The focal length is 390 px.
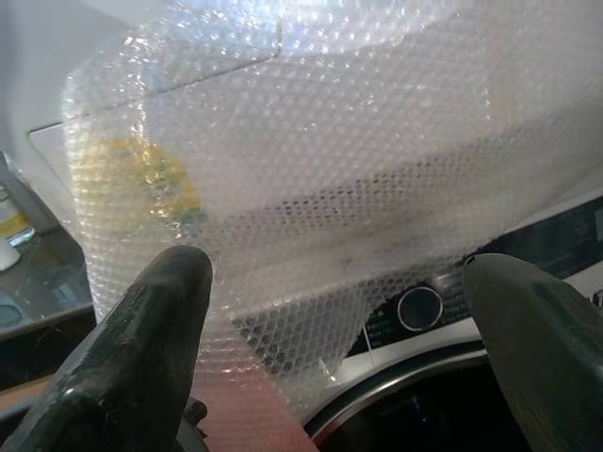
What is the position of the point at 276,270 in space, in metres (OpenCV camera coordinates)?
(-0.025, 0.034, 0.310)

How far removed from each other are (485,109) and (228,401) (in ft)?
0.950

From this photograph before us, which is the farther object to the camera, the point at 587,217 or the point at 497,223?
the point at 587,217

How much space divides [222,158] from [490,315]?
0.202m

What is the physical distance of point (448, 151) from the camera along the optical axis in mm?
275

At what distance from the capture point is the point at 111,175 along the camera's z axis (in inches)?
9.48

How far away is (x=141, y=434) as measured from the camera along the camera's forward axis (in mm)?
62

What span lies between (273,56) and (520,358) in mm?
209

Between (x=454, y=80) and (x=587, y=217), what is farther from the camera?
(x=587, y=217)

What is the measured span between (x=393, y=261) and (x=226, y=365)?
16.5 cm

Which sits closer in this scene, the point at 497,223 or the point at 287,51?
the point at 287,51

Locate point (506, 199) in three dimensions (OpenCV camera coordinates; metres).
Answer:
(0.168, -0.025, 0.315)

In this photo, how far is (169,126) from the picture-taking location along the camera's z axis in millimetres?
233

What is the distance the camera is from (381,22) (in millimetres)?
229

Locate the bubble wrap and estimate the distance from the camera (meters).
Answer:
(329,160), 0.264 meters

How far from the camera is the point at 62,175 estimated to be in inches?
9.58

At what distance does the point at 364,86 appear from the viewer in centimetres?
24.0

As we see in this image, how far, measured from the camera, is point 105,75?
217 mm
